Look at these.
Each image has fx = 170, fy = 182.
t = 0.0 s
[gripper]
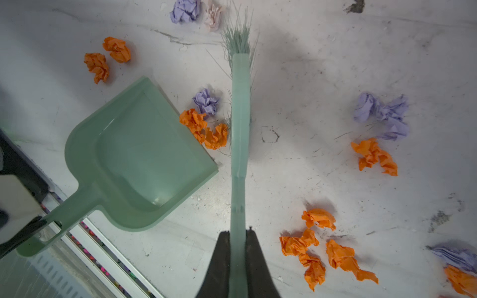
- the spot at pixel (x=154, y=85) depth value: 22 cm.
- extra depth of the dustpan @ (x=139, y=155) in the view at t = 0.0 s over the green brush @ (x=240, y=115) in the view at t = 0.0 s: 14 cm.
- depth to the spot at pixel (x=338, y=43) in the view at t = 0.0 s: 19 cm.
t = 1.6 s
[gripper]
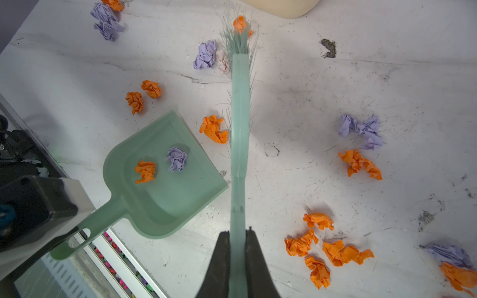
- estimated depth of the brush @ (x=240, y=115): 9 cm.
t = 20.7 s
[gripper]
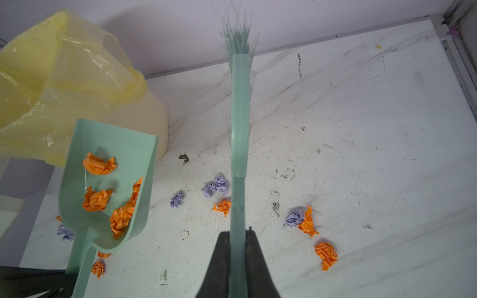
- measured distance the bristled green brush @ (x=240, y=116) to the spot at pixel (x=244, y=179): 4 cm.
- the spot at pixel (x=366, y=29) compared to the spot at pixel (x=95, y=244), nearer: The spot at pixel (x=95, y=244).
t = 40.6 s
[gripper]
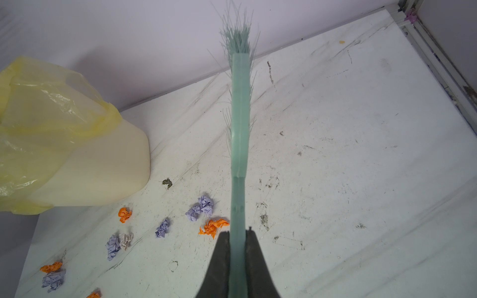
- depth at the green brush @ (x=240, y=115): 9 cm.
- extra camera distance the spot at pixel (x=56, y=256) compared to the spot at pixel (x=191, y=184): 7 cm.
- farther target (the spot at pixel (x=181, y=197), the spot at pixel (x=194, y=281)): The spot at pixel (x=181, y=197).
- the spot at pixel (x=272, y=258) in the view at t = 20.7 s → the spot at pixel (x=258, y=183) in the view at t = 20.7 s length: 13 cm.
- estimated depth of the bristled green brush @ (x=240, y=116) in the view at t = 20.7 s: 9 cm.
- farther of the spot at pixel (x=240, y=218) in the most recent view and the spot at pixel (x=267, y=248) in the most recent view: The spot at pixel (x=267, y=248) in the most recent view.
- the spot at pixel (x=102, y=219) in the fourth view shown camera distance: 46 cm.
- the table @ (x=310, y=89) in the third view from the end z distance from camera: 25 cm.
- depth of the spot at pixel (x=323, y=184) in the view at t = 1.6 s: 24 cm.
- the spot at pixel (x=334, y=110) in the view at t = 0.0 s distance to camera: 20 cm.
